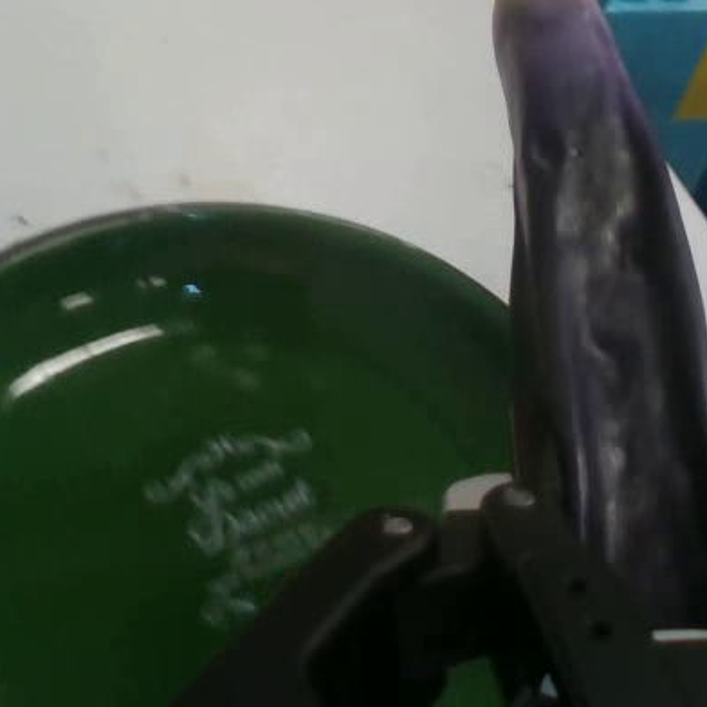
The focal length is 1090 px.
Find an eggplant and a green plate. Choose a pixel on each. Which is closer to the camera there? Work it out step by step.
Eggplant: at (614, 392), depth: about 16.7 cm
Green plate: at (125, 426), depth: about 34.1 cm
Comparison: 16.7 < 34.1
Closer: eggplant
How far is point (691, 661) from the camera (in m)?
0.110
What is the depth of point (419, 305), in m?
0.383
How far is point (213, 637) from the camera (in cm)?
30.4
